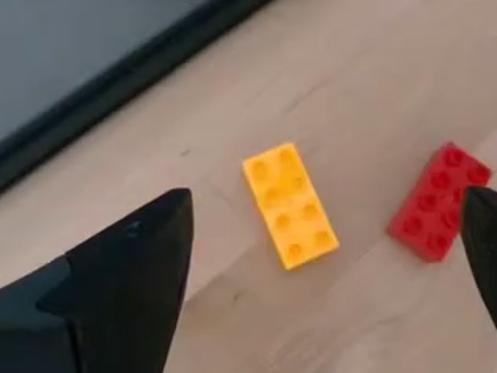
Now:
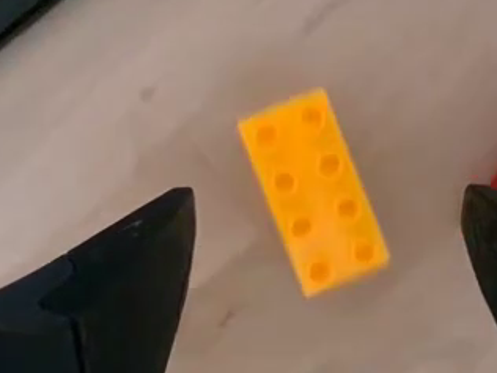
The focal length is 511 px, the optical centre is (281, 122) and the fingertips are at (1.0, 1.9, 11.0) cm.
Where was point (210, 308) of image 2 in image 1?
[223, 294]
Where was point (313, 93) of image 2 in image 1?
[287, 144]
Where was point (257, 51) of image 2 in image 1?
[252, 126]
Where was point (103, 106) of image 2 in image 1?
[156, 162]
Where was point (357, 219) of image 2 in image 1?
[317, 216]
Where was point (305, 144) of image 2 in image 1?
[282, 171]
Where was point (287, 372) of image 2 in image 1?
[276, 335]
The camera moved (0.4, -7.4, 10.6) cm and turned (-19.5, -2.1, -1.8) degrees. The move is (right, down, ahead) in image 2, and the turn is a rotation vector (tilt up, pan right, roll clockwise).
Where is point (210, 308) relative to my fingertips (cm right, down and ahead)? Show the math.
Match in image 1: (223, 294)
Lens distortion: small
Without the rotation = (223, 294) rotated by (19.5, 2.1, 1.8) degrees = (242, 112)
Shift in y = 112 − 308 = -196 px
Pixels from centre = 112 − 122 = -10 px
Depth = (focal length × move down − pixels from centre × move ahead) / shift = (511 × (-7.4) − (-10) × 10.6) / (-196) = (-3781.4 − (-106)) / (-196) = -3675.4 / (-196) = 18.8 cm
Right of the camera = (x − centre x) × depth / focal length = (210 − 281) × 18.8 / 511 = -2.6 cm
Down from the camera = (y − centre y) × depth / focal length = (308 − 122) × 18.8 / 511 = 6.8 cm
Offset = (right, down, depth) − fingertips = (-2.6, 6.8, 18.8) − (1.0, 1.9, 11.0) = (-3.6, 4.9, 7.8) cm
Between the fingers? no
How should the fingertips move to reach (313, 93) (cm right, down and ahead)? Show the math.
Match in image 1: (287, 144)
Lens distortion: small
Without the rotation = (287, 144) rotated by (19.5, 2.1, 1.8) degrees = (309, -34)
Shift in y = -34 − 93 = -127 px
Pixels from centre = -34 − 122 = -156 px
Depth = (focal length × move down − pixels from centre × move ahead) / shift = (511 × (-7.4) − (-156) × 10.6) / (-127) = (-3781.4 − (-1653.6)) / (-127) = -2127.8 / (-127) = 16.8 cm
Right of the camera = (x − centre x) × depth / focal length = (313 − 281) × 16.8 / 511 = 1.1 cm
Down from the camera = (y − centre y) × depth / focal length = (93 − 122) × 16.8 / 511 = -1.0 cm
Offset = (right, down, depth) − fingertips = (1.1, -1.0, 16.8) − (1.0, 1.9, 11.0) = (0.1, -2.9, 5.8) cm
Between the fingers? no
